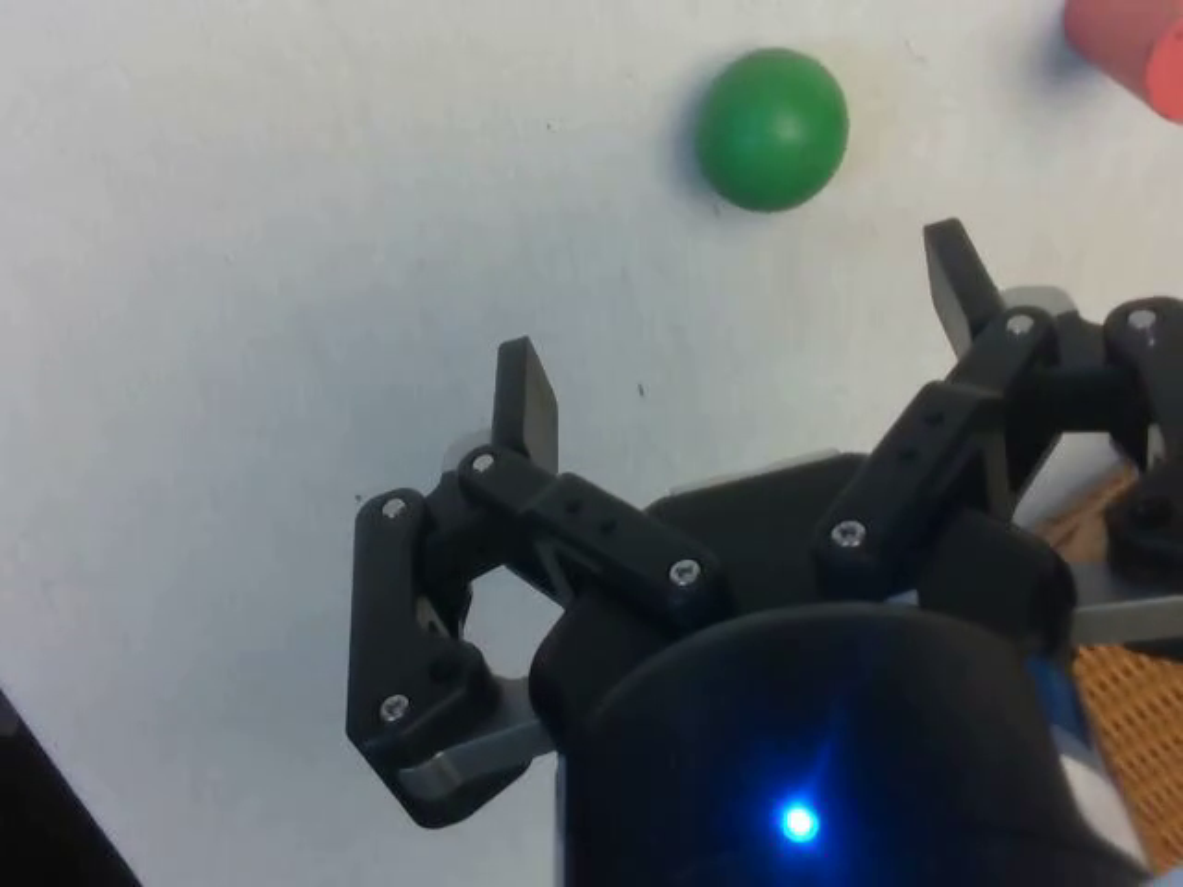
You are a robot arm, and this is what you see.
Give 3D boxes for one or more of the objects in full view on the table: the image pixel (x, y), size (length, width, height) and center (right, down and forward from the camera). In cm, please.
- green ball: [773, 126], [4.0, 3.8, 4.3], [5.0, -9.2, 32.4] cm

